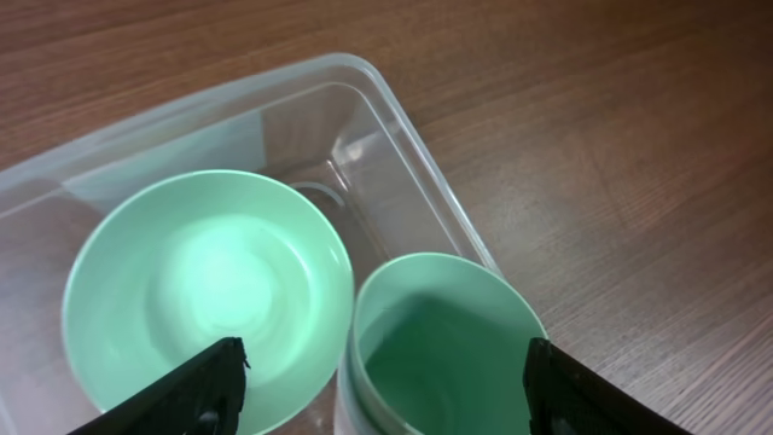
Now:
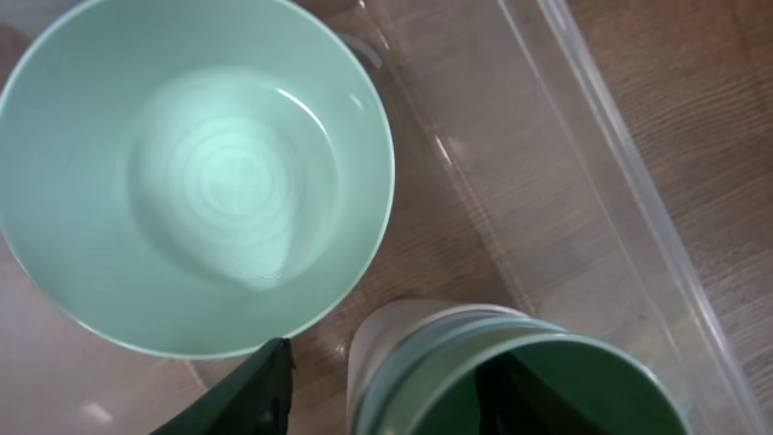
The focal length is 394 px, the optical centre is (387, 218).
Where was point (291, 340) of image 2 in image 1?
[271, 432]
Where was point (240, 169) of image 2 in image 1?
[234, 291]
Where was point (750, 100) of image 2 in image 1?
[615, 218]
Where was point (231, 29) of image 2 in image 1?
[237, 197]
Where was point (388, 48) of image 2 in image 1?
[347, 191]
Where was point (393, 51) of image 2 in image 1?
[351, 193]
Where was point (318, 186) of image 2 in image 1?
[295, 302]
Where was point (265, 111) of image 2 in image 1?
[255, 246]
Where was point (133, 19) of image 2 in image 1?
[170, 196]
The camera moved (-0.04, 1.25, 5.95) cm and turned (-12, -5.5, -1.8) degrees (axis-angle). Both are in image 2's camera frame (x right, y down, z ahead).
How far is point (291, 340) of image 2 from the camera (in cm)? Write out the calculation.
In image 1: (271, 432)
Lens distortion: small
Corrected for the turn = (271, 432) rotated by (12, 5.5, 1.8) degrees = (314, 329)
Parallax in x = 314 − 291 = 23 px
Pixels from centre = 314 − 387 = -73 px
Depth = (focal length × move right − pixels from centre × move ahead) / parallax = (394 × (-0.04) − (-73) × 5.95) / 23 = (-15.76 − (-434.35)) / 23 = 418.59 / 23 = 18.2 cm
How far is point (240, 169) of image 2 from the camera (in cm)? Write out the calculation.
In image 1: (234, 291)
Lens distortion: small
Corrected for the turn = (234, 291) rotated by (12, 5.5, 1.8) degrees = (277, 203)
Parallax in x = 277 − 240 = 37 px
Pixels from centre = 277 − 387 = -110 px
Depth = (focal length × move right − pixels from centre × move ahead) / parallax = (394 × (-0.04) − (-110) × 5.95) / 37 = (-15.76 − (-654.5)) / 37 = 638.74 / 37 = 17.3 cm
